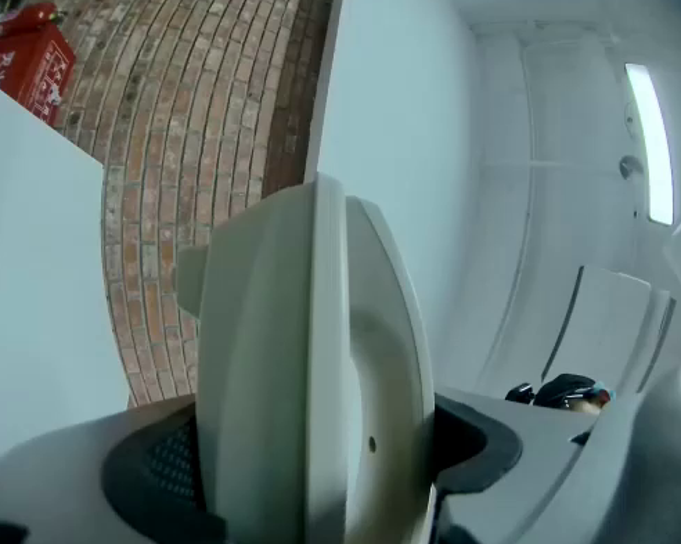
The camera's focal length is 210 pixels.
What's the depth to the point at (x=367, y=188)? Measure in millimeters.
Approx. 827 mm.
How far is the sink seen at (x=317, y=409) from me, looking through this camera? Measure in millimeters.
Approx. 47 mm.
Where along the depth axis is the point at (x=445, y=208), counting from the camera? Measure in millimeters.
Approx. 1280 mm.
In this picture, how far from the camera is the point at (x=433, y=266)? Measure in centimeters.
Approx. 135.8 cm.
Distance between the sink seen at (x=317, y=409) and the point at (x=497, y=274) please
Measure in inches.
Approx. 77.2 in.
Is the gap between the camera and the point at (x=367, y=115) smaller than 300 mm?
No.
